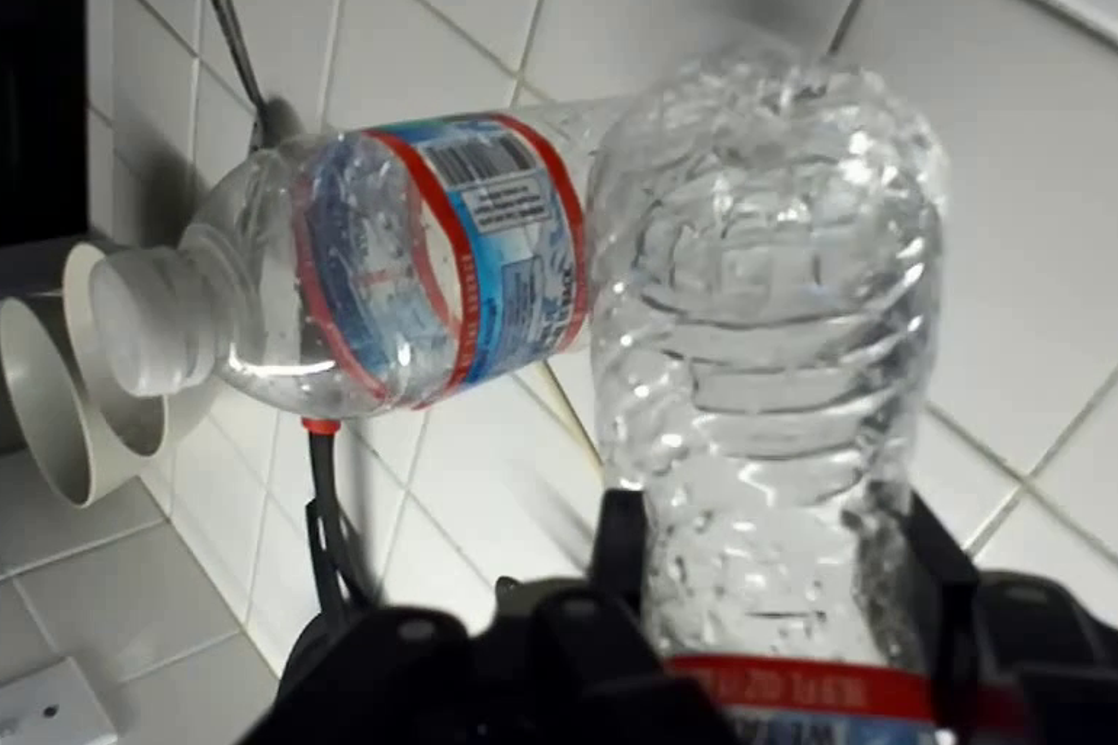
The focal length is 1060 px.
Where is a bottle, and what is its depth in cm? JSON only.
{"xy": [368, 283], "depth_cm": 22.9}
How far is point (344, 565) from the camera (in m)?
0.60
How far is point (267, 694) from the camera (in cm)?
76.2
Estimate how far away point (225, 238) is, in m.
0.23
